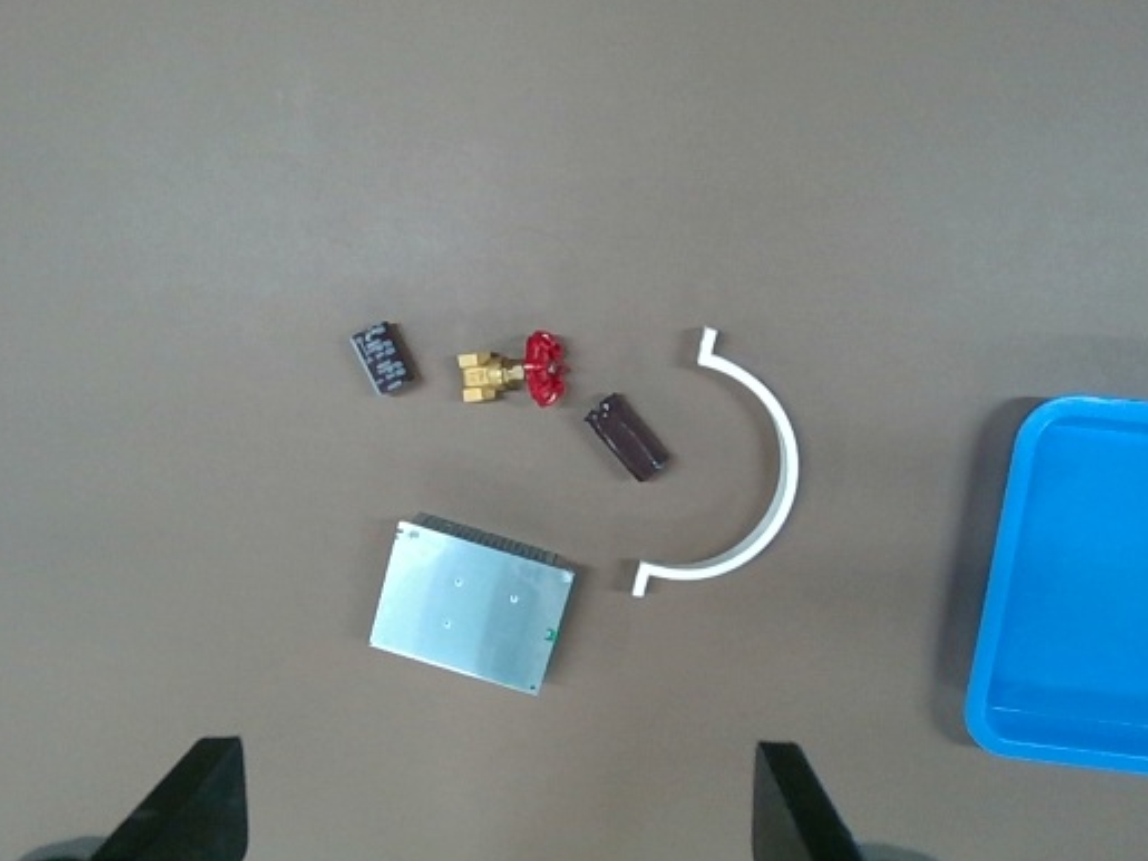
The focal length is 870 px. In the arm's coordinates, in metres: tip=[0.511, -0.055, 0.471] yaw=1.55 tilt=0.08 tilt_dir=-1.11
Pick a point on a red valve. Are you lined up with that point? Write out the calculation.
Red valve: pixel (542, 362)
Going straight down, the gripper lands at: (587, 464)
Offset right in the image ~ -0.028 m
Offset up in the image ~ 0.075 m
Image right, in the arm's axes = (cos(yaw), sin(yaw)) = (cos(1.55), sin(1.55)) = (0.021, 1.000)
Image up, in the arm's axes = (-sin(yaw), cos(yaw)) = (-1.000, 0.021)
Move = offset right * image right + offset up * image up = -0.028 * (0.021, 1.000) + 0.075 * (-1.000, 0.021) = (-0.076, -0.026) m
Target = tip + move = (0.511, -0.055) + (-0.076, -0.026) = (0.435, -0.081) m
Length of the move = sqrt((-0.076)**2 + (-0.026)**2) = 0.080 m
Lined up (within 0.02 m)? 0.080 >= 0.02, so no
